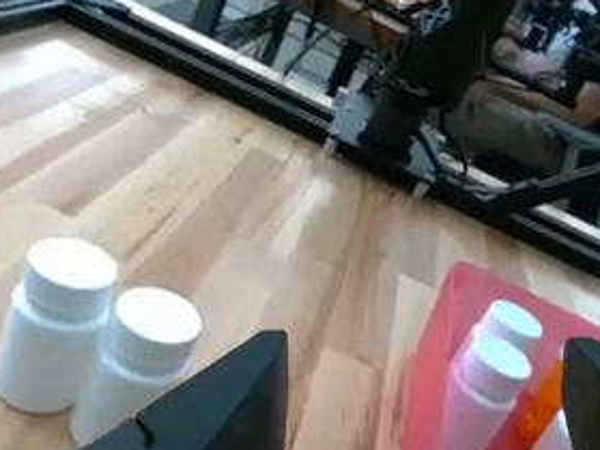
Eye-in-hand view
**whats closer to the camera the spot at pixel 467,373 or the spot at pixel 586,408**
The spot at pixel 586,408

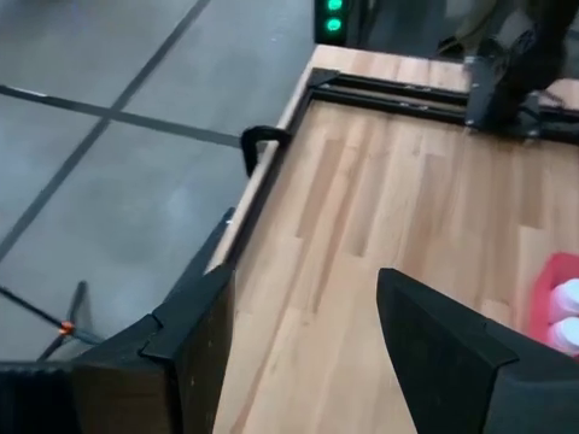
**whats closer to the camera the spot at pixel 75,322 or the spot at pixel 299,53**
The spot at pixel 75,322

